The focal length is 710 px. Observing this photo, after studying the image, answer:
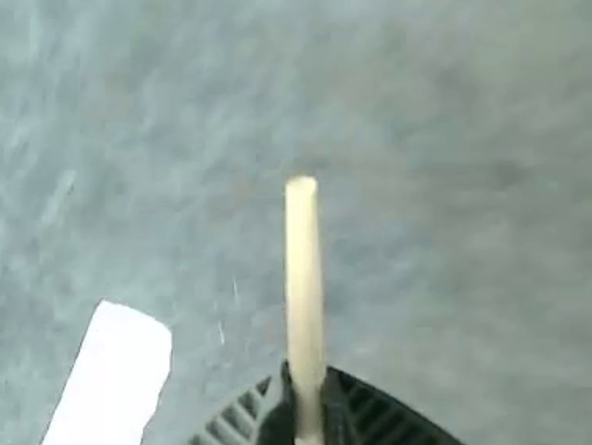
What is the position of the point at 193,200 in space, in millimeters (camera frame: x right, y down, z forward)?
(-28, -6, 203)

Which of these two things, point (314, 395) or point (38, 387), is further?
point (38, 387)

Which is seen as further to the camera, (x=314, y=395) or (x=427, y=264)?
(x=427, y=264)

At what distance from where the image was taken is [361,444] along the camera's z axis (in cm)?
10.3

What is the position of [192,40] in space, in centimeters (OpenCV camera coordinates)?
(-2.6, -4.6, 18.8)

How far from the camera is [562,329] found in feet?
0.67

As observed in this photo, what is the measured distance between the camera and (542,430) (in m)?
0.21

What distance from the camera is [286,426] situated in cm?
11.9

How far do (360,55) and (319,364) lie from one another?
9.3cm

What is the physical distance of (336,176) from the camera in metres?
0.20

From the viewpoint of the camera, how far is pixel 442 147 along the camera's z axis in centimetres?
19.7

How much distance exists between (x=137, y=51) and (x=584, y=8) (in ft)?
0.38

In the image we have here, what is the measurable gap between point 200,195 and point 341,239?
4.2 centimetres

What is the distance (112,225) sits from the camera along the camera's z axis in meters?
0.20

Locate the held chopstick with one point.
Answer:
(305,288)

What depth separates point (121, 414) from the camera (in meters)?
0.22
